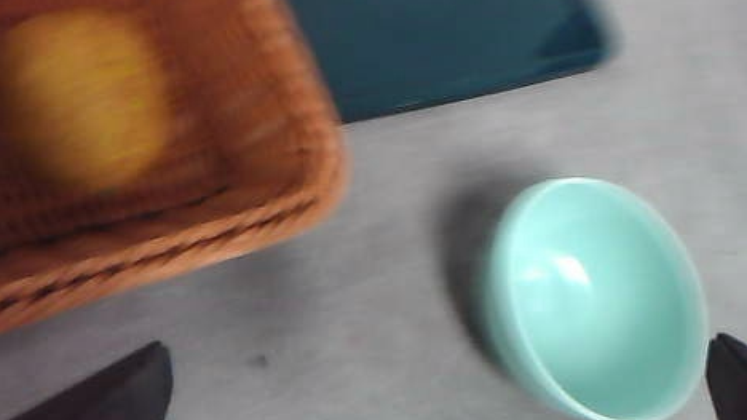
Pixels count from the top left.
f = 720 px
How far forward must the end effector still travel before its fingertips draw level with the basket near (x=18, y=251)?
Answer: 14 centimeters.
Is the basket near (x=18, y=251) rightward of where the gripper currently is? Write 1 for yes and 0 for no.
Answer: 0
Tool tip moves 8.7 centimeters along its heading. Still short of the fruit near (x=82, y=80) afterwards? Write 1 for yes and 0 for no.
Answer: 1
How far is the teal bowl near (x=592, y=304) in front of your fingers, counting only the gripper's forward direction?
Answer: 25 centimeters.
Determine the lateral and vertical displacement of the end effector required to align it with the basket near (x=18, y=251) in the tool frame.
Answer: Left 16 centimeters, then down 5 centimeters.
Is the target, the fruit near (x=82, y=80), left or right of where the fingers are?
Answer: Left.
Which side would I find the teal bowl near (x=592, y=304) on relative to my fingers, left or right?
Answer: Right.
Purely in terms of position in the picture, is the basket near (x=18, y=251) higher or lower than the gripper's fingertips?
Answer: Higher.
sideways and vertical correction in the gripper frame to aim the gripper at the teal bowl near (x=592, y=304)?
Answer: Right 8 centimeters, then down 13 centimeters.
